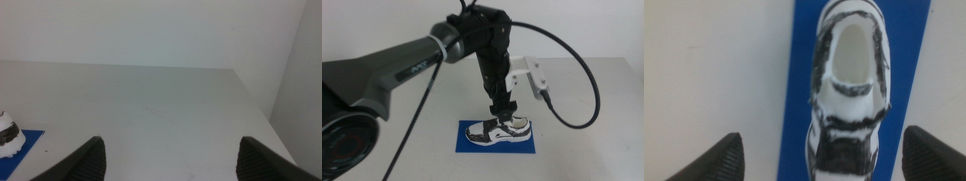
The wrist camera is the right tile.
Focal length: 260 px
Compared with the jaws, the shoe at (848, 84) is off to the right.
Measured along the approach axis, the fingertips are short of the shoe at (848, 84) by 33 mm.
